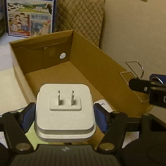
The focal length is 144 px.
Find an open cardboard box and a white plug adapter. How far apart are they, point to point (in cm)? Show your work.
Open cardboard box: at (88, 56), depth ≈ 42.1 cm
White plug adapter: at (65, 114), depth ≈ 12.2 cm
Offset across the image ≈ 10.6 cm
Depth offset = 42.1 − 12.2 = 29.9 cm
Distance = √(offset across the image² + depth offset²) = √(10.6² + 29.9²) = 31.7 cm
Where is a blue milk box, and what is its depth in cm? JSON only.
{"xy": [30, 8], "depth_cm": 54.0}
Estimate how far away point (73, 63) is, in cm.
51.3
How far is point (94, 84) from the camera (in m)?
0.434
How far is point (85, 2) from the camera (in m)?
0.725
